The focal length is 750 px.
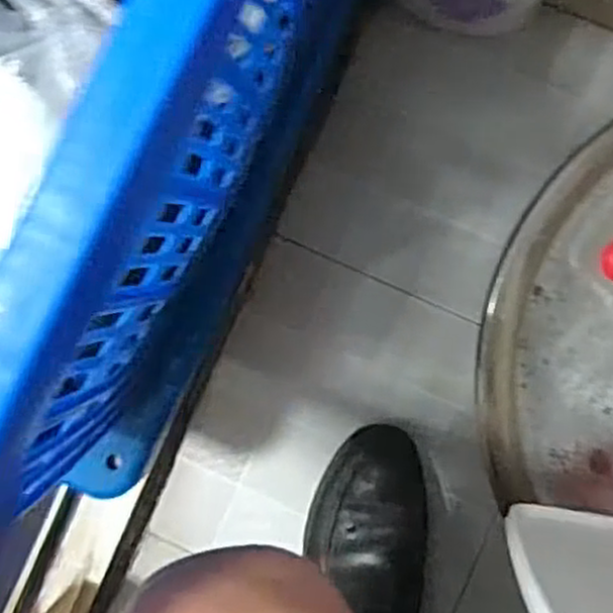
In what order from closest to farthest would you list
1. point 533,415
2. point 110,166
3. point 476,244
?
point 110,166 < point 533,415 < point 476,244

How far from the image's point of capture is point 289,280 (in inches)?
27.60

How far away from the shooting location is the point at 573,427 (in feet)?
1.82

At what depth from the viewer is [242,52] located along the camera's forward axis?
311mm

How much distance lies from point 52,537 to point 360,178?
1.373ft

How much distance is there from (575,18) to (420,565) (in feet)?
1.63

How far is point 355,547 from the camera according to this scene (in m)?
0.67

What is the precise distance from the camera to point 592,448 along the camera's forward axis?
21.89 inches

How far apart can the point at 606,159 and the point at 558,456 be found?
0.22m

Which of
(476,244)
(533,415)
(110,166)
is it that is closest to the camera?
(110,166)

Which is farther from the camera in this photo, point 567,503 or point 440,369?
point 440,369

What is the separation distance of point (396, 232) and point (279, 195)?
0.382ft

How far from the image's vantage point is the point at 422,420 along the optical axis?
70.3cm

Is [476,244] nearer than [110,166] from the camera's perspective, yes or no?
No

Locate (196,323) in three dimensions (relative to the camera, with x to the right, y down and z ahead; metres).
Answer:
(-0.081, 0.011, 0.568)

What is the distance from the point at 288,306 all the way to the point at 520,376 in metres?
0.23

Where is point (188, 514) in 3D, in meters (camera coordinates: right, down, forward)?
(-0.107, 0.188, 0.723)

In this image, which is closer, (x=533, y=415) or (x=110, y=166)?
(x=110, y=166)

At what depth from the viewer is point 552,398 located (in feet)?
1.83

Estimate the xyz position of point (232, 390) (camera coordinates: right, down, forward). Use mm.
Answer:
(-68, 76, 716)

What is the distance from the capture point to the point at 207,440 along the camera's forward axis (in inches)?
28.48

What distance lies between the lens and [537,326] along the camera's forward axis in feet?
1.82

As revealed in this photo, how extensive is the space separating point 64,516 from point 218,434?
0.484 ft
